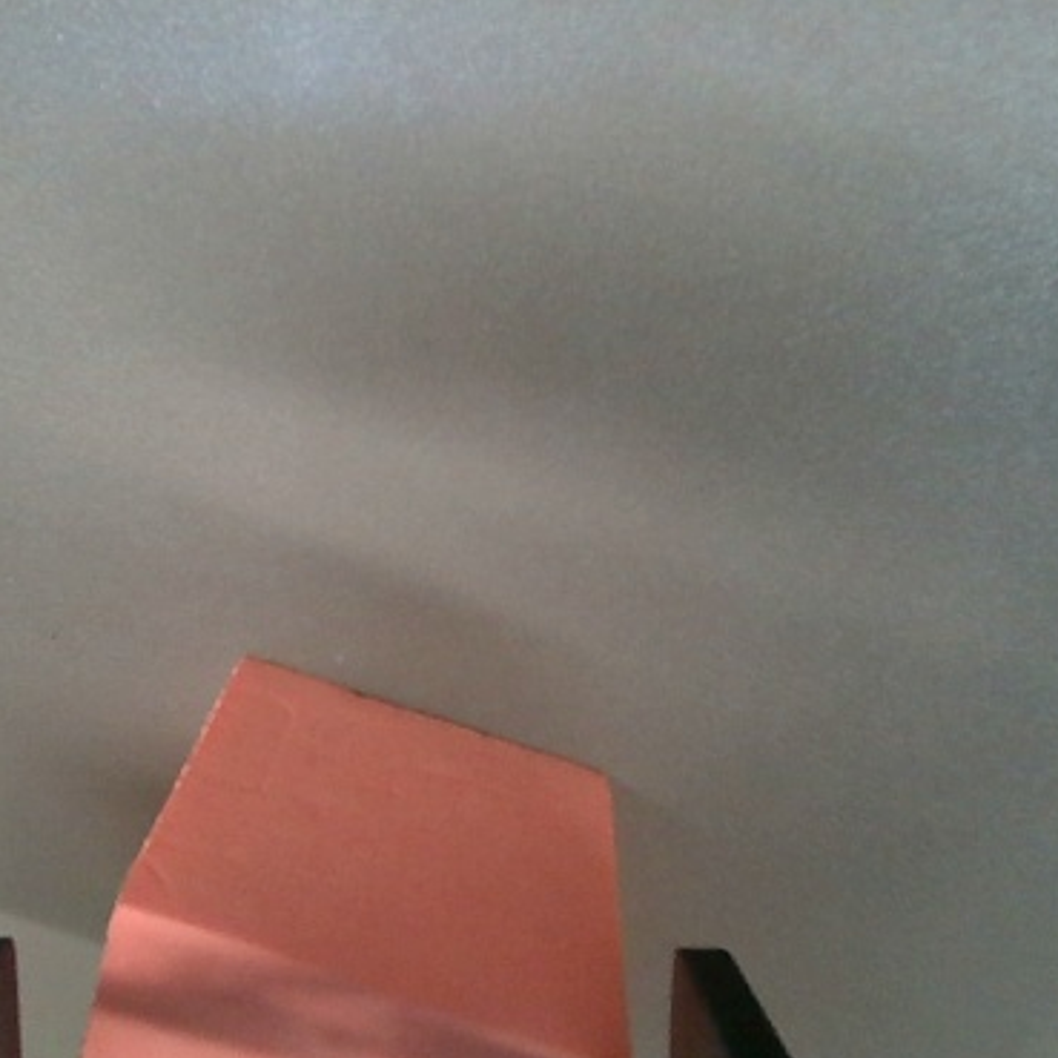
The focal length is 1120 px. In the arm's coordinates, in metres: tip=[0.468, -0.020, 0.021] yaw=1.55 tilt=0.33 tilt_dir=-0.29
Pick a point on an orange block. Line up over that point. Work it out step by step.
Orange block: at (354, 1004)
Going straight down, the gripper lands at: (346, 1002)
Gap right in the image ~ 0.006 m
Gap up in the image ~ 0.027 m
Image right, in the arm's axes = (cos(yaw), sin(yaw)) = (cos(1.55), sin(1.55)) = (0.021, 1.000)
Image up, in the arm's axes = (-sin(yaw), cos(yaw)) = (-1.000, 0.021)
Move = gap right * image right + gap up * image up = 0.006 * (0.021, 1.000) + 0.027 * (-1.000, 0.021) = (-0.027, 0.007) m
Goal = tip + move = (0.468, -0.020) + (-0.027, 0.007) = (0.441, -0.013) m
Distance to move = sqrt((-0.027)**2 + 0.007**2) = 0.028 m
Lined up already (within 0.02 m)? 0.028 >= 0.02, so no
